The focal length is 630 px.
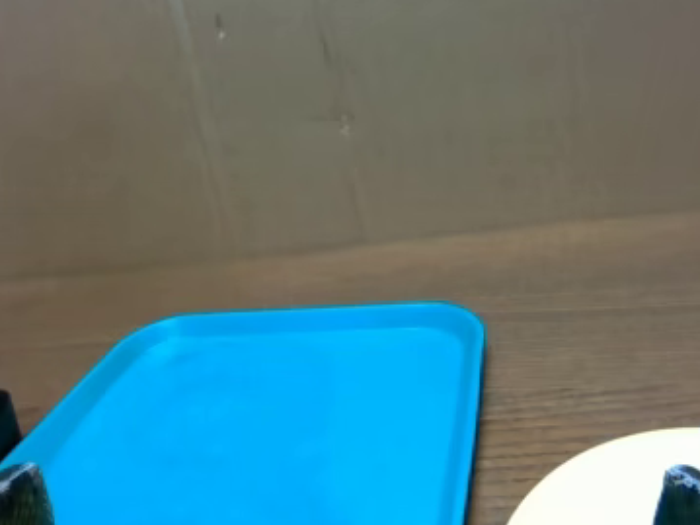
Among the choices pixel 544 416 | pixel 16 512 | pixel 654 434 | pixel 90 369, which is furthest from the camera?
pixel 90 369

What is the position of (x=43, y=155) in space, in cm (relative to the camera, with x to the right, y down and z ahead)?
(-33.9, -11.9, 69.8)

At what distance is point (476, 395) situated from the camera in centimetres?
37.5

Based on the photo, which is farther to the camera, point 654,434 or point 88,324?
point 88,324

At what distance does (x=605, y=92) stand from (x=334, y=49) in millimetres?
243

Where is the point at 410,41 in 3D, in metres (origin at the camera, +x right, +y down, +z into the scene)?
(0.054, -0.196, 0.565)

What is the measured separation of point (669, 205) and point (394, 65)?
281 mm

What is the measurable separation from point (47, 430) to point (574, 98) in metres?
0.50

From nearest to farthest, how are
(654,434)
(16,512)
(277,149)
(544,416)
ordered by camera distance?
(16,512) < (654,434) < (544,416) < (277,149)

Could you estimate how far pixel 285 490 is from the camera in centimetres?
35.2

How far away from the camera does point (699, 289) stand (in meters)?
0.45

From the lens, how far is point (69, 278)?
29.43 inches

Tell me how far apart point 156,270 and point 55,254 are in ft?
0.47

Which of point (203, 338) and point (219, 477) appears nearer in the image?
point (219, 477)

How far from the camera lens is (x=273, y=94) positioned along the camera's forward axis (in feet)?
2.01

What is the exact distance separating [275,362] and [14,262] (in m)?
0.47

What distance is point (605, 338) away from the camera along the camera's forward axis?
1.391 ft

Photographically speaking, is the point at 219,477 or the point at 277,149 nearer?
the point at 219,477

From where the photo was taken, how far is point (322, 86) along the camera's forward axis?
59.9cm

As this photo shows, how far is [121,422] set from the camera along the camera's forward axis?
44.6 centimetres

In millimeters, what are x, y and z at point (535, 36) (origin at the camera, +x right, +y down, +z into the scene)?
(158, -193, 540)

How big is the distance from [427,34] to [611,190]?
0.22 meters

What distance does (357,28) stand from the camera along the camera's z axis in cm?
57.0
